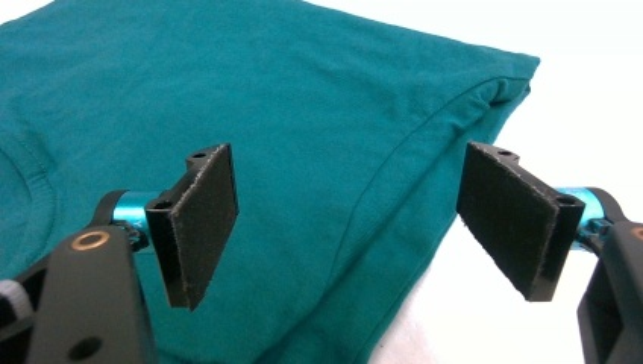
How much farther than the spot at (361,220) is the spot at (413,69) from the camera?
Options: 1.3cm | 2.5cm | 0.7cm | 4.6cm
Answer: 4.6cm
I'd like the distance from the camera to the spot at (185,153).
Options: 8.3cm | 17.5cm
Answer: 17.5cm
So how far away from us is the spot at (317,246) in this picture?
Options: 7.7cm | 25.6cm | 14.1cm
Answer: 14.1cm
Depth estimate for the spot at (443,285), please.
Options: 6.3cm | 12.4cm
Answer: 12.4cm
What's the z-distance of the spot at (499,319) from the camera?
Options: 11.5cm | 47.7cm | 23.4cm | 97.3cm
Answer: 11.5cm
